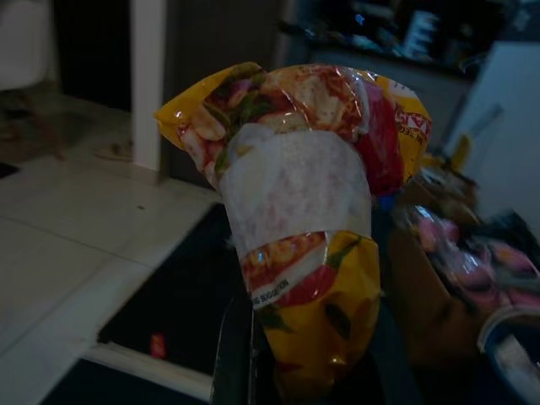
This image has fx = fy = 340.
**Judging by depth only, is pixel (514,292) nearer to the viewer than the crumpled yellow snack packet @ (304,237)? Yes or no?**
no

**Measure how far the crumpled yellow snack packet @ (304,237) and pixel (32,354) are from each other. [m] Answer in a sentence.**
The vector from the crumpled yellow snack packet @ (304,237) to pixel (32,354) has a length of 1.140 m.

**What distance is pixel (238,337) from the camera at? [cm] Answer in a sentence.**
The distance from the camera to pixel (238,337) is 7.0 cm.

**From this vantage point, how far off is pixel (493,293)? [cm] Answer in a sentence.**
From where the picture was taken, pixel (493,293) is about 95.3 cm away.

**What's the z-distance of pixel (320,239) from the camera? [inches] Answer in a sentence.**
The depth of pixel (320,239) is 2.4 in.

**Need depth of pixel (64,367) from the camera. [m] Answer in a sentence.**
Along the camera's viewing axis, pixel (64,367) is 0.893 m out.

